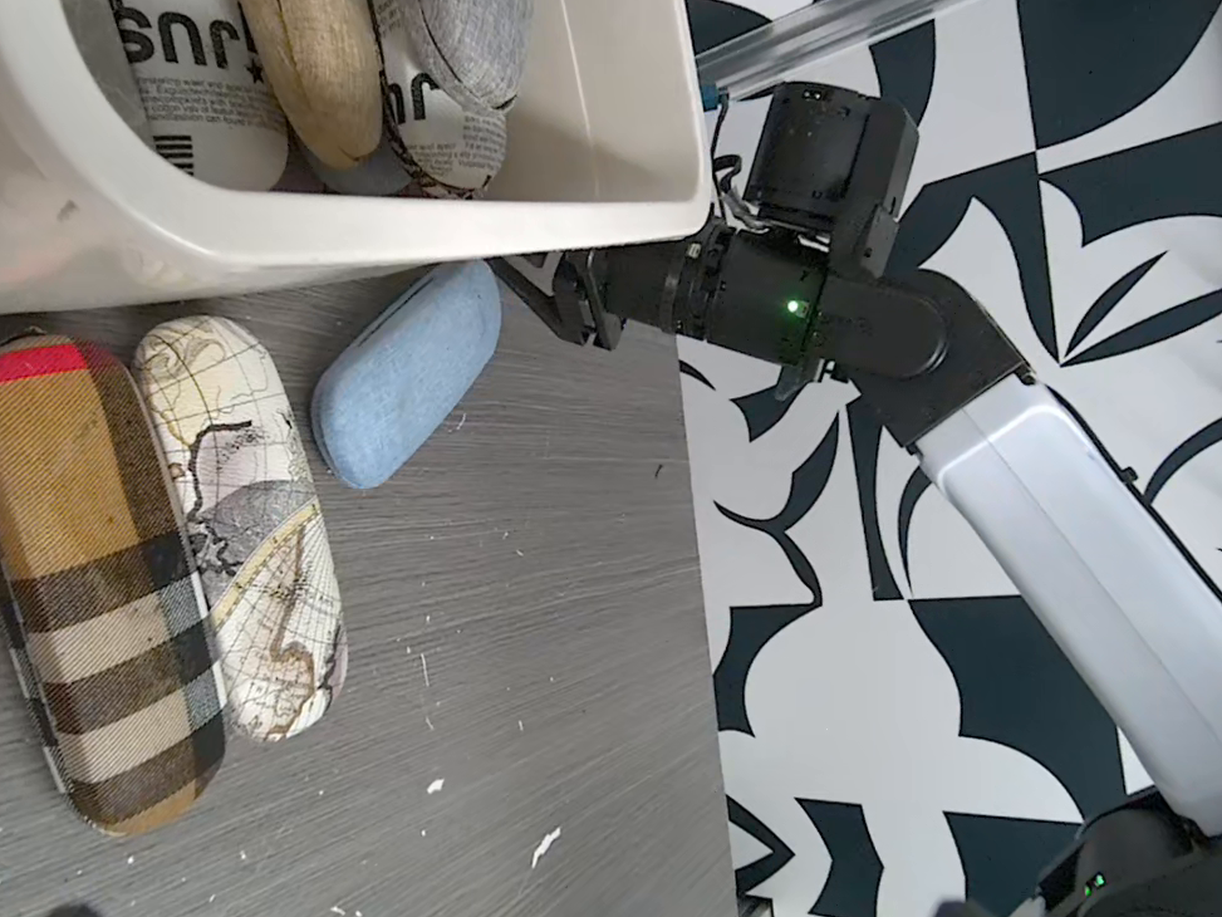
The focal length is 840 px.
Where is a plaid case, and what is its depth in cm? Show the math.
Position in the image: (50, 422)
Opposite edges: (22, 337), (167, 822)
Size in the image = sqrt((167 - 22)**2 + (822 - 337)**2) = 506 px
Actual size ~ 15.7 cm
Depth = focal length * actual size / size in the image = 840 * 15.7 / 506 = 26.1 cm
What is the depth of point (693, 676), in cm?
73.8
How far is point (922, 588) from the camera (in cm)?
73.5
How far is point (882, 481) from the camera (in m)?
0.755
